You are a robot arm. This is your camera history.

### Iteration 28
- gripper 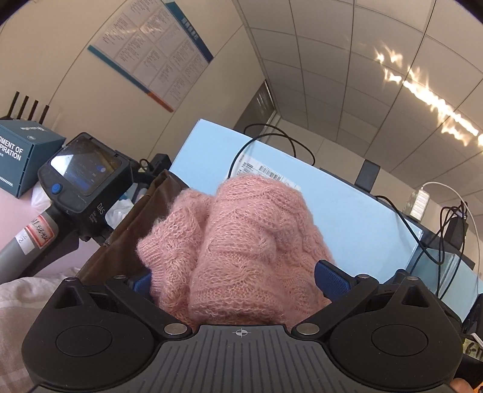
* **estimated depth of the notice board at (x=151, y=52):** 4.6 feet.
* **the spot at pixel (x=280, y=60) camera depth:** 7.9 feet.
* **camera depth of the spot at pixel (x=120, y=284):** 0.3 feet.

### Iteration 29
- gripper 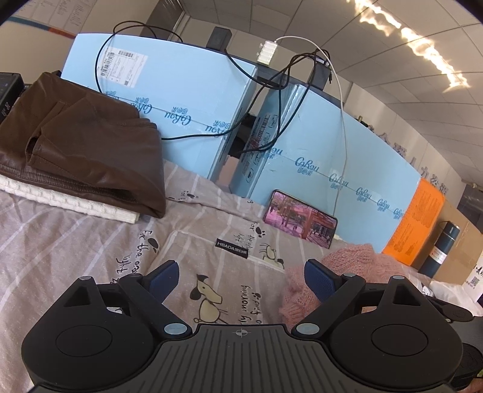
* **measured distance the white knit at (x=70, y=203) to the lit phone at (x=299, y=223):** 1.2 feet.

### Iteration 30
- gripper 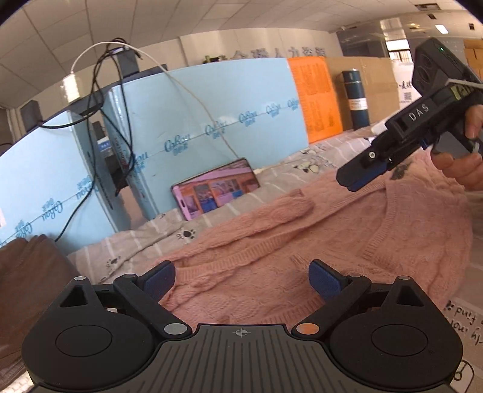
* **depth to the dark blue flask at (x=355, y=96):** 2.0 feet.
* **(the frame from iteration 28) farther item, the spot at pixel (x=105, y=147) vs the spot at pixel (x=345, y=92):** The spot at pixel (x=345, y=92).

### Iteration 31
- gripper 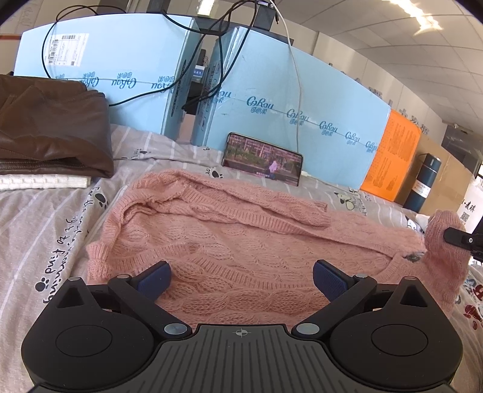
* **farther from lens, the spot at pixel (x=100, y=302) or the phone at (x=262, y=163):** The phone at (x=262, y=163).
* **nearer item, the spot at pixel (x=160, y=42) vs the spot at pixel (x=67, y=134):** The spot at pixel (x=67, y=134).

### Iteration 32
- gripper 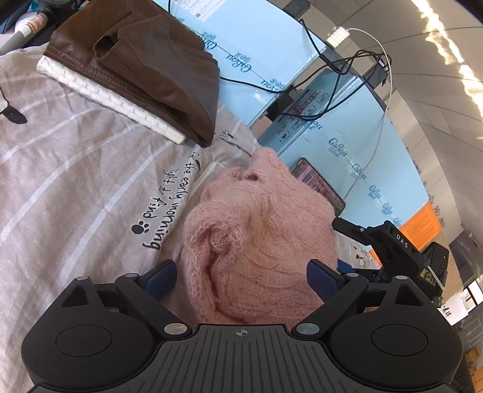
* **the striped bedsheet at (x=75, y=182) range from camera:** 0.4 feet.
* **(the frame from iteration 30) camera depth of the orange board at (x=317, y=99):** 2.1 feet.
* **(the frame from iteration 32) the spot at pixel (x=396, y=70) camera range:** 8.1 feet.
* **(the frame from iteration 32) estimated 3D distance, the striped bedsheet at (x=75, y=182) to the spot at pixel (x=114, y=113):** 0.4 feet.
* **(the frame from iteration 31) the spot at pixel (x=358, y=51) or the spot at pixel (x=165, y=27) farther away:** The spot at pixel (x=358, y=51).
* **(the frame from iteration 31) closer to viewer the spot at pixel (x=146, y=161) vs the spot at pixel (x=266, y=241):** The spot at pixel (x=266, y=241).
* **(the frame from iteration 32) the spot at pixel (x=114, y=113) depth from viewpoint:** 0.7 feet.
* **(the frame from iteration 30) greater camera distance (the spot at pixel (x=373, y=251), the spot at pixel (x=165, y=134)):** The spot at pixel (x=165, y=134).
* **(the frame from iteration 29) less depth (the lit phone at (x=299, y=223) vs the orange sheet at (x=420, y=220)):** The lit phone.
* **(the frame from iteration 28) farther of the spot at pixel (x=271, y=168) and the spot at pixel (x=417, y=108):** The spot at pixel (x=417, y=108).
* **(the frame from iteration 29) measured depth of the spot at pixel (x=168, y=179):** 1.2 feet.
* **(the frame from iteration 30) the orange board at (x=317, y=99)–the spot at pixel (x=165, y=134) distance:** 1.7 feet.
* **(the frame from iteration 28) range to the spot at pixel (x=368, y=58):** 5.1 feet.
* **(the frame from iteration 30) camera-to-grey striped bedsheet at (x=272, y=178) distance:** 1.5 feet.
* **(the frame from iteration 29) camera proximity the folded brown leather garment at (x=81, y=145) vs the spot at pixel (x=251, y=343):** The spot at pixel (x=251, y=343).
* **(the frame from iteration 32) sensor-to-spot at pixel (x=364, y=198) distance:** 1.6 feet.
